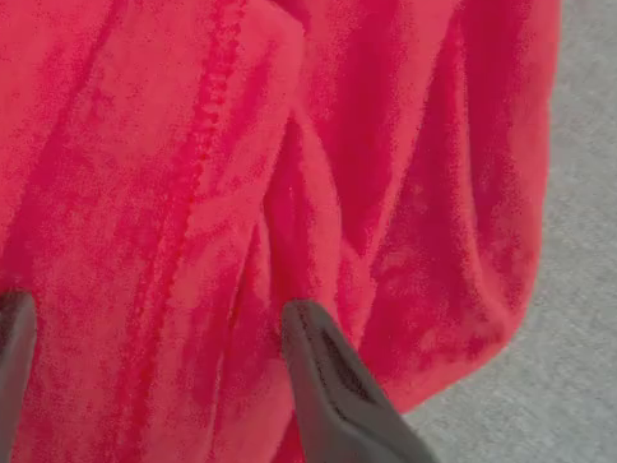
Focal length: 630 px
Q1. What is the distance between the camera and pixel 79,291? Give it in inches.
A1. 3.7 inches

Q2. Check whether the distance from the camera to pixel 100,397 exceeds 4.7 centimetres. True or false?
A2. true

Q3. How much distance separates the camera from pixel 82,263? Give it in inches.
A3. 3.7 inches

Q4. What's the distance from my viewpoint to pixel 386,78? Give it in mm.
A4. 124 millimetres

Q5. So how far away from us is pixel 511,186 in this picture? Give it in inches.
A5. 5.6 inches

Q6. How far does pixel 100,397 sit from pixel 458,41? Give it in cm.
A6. 9.6 centimetres

